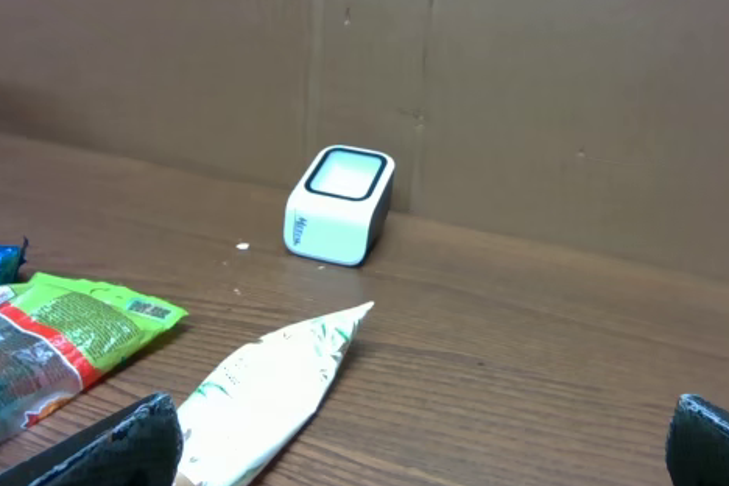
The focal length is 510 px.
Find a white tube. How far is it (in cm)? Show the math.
Pixel: (254, 402)
Edge pixels: (231, 355), (303, 422)
Span in pixels = √((303 - 231)² + (422 - 355)²) = 98 px
True span ≈ 6.0 cm
Depth = focal length × true span / span in pixels = 510 × 6.0 / 98 = 31.2 cm
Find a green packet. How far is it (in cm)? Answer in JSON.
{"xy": [31, 338], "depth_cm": 32.0}
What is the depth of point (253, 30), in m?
0.631
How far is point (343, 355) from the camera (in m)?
0.391
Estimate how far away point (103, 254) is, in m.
0.485
